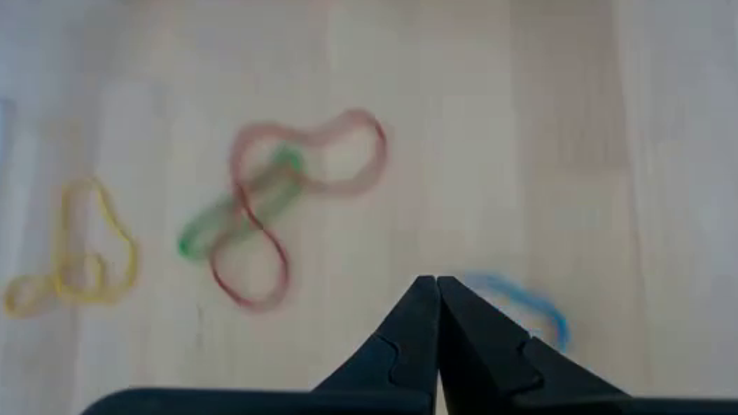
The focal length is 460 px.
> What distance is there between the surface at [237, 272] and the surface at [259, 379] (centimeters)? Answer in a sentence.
The surface at [237, 272] and the surface at [259, 379] are 5.3 cm apart.
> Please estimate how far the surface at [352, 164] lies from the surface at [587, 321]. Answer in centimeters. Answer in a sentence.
The straight-line distance between the surface at [352, 164] and the surface at [587, 321] is 12.8 cm.
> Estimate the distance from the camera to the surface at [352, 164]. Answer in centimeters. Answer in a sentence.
From the viewpoint of this photo, the surface at [352, 164] is 22.6 cm away.
